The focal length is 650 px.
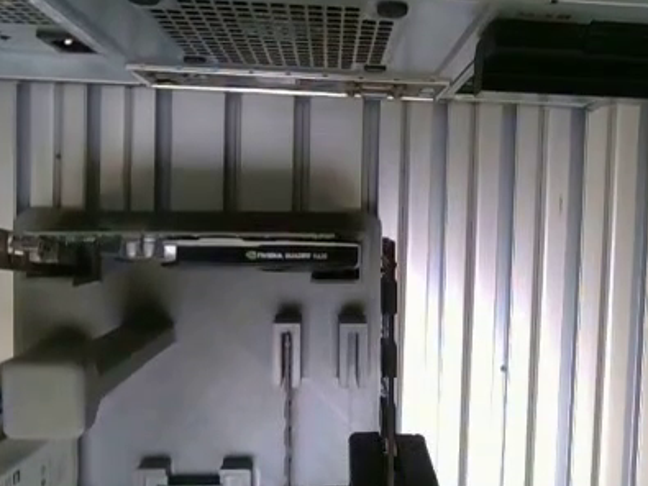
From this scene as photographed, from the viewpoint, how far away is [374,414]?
365 mm

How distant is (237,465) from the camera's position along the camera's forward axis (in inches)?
14.33

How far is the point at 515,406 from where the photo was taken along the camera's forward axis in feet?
1.227

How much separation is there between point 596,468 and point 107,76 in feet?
1.182

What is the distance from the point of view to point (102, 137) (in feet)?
1.210

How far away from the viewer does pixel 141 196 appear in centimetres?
37.0

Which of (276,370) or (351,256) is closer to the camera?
(351,256)

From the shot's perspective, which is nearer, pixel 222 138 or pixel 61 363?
pixel 61 363

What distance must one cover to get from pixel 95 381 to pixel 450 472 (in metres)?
0.222

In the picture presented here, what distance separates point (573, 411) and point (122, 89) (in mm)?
319

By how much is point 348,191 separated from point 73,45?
6.38 inches

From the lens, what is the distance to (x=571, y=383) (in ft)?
1.226

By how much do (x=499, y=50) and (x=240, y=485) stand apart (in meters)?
0.267

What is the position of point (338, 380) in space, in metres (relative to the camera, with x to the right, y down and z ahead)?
(0.008, 0.076, 0.358)

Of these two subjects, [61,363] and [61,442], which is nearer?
[61,363]

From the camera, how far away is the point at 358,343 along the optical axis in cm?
34.7

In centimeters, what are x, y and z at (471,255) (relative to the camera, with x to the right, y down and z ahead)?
(8.5, 0.7, 37.0)

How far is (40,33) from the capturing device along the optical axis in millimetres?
313

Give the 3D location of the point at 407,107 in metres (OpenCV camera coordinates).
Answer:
(0.047, -0.076, 0.366)

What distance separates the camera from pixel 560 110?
365 millimetres

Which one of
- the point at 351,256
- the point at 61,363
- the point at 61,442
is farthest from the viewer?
the point at 61,442

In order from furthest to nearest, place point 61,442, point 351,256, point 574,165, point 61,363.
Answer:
point 574,165, point 61,442, point 351,256, point 61,363

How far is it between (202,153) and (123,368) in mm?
140
